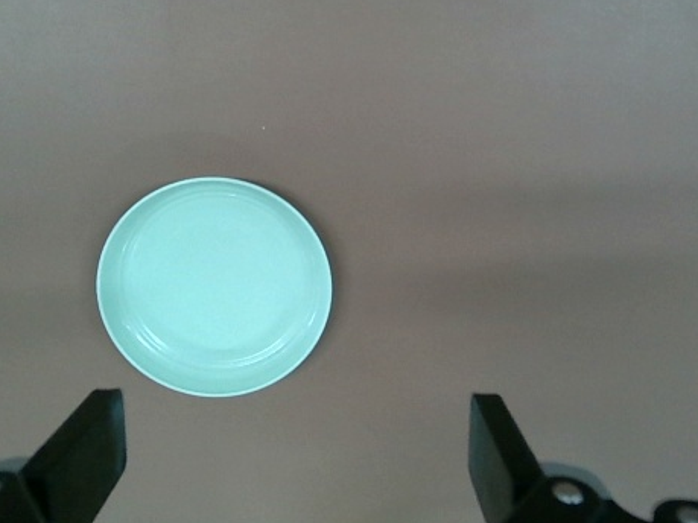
the plate seen at <213, 272>_width:
19.8 cm
the plate seen at <213, 272> depth:
52.2 cm
